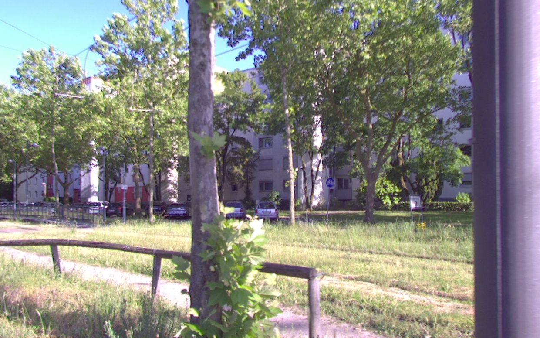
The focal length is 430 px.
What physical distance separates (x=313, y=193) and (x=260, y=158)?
16794mm

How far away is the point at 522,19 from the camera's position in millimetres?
1811

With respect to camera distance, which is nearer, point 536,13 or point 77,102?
point 536,13

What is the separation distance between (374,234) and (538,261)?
248 inches

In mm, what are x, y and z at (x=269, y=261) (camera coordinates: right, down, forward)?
(-13, 1962, 9392)

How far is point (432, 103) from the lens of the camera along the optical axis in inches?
946

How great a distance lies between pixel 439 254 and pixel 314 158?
3737 centimetres

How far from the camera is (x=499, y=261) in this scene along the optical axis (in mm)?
9463

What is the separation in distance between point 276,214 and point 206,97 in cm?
2618

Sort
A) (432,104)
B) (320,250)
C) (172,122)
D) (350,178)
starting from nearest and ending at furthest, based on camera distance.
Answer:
(320,250) → (432,104) → (172,122) → (350,178)

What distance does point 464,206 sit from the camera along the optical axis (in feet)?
124

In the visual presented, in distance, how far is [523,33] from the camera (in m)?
1.81

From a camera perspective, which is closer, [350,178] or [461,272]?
[461,272]

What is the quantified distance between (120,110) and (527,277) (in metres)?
34.2

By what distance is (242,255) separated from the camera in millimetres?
10462

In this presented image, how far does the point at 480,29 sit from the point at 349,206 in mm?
46346

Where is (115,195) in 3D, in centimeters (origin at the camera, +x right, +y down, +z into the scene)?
(-2641, 444, 7423)

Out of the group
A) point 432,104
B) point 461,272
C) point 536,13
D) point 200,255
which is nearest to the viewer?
point 536,13

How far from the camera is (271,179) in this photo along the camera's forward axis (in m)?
56.0

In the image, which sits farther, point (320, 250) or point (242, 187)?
point (242, 187)

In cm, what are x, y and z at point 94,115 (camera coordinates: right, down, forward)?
(-1500, -440, 3746)

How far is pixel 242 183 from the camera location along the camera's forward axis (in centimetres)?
5409

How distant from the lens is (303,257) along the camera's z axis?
954cm
